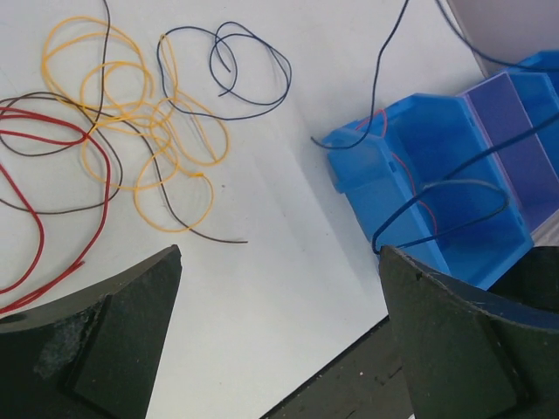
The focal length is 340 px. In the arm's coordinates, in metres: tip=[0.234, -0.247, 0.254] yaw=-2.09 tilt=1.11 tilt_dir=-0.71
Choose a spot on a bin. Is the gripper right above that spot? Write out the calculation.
Bin: at (437, 196)
Spot straight below the gripper: (199, 269)
Offset right in the image: about 0.331 m
Offset up in the image: about 0.104 m
Image right, in the arm's axes = (cos(yaw), sin(yaw)) = (cos(-2.09), sin(-2.09)) = (-0.496, -0.868)
Image up, in the arm's axes = (-sin(yaw), cos(yaw)) = (0.868, -0.496)
Move = offset right * image right + offset up * image up = 0.331 * (-0.496, -0.868) + 0.104 * (0.868, -0.496) = (-0.074, -0.339) m
New position = tip + move = (0.234, -0.247) + (-0.074, -0.339) = (0.160, -0.586) m
Distance to move = sqrt((-0.074)^2 + (-0.339)^2) = 0.347 m
Lined up (within 0.02 m)? 0.347 >= 0.02, so no
